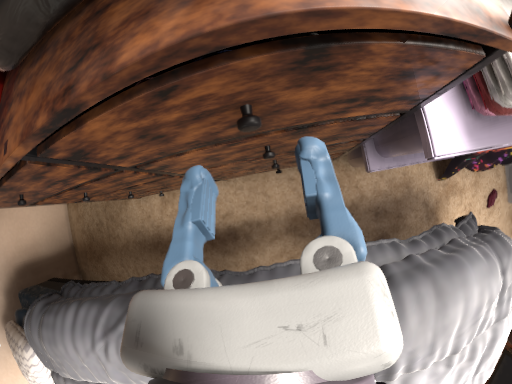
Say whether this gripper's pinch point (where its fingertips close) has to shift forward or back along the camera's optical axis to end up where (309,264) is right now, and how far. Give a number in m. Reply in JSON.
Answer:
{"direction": "back", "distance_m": 0.059}

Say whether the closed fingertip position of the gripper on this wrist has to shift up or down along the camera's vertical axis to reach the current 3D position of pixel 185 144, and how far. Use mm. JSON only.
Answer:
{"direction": "up", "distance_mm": 54}

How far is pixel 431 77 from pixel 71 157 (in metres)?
0.43

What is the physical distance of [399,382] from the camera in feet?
1.01

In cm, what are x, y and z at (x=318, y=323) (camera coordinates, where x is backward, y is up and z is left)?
(-3.8, -2.6, -1.3)

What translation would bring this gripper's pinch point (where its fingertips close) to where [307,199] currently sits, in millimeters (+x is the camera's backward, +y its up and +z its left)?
(36, -16, -22)

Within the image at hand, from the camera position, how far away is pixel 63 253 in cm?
111.2

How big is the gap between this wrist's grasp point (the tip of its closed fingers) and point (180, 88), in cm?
8.6

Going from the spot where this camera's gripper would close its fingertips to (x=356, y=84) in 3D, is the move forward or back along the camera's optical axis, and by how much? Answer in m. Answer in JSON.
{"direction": "forward", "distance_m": 0.057}

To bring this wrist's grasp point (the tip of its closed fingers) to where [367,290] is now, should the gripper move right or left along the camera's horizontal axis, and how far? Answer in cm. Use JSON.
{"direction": "right", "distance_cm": 2.5}

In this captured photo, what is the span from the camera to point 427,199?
34.82 inches

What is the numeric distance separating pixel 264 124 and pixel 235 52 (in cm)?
15.1

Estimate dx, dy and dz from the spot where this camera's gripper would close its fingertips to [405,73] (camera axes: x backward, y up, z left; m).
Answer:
(-0.030, 0.098, -0.141)

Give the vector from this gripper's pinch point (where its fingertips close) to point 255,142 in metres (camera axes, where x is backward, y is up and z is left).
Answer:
(-0.244, 0.071, 0.000)

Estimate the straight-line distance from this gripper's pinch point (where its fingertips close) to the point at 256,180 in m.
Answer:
0.89

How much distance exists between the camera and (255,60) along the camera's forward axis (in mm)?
127

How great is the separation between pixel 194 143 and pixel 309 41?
0.22 meters

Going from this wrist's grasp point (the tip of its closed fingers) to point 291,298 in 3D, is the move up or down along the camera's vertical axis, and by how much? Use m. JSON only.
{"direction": "down", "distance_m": 0.036}

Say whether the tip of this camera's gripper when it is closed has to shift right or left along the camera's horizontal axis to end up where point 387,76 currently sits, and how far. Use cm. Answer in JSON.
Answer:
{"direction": "right", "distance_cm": 12.4}

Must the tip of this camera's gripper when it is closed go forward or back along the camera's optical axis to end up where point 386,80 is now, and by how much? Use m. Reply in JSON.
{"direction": "forward", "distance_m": 0.047}
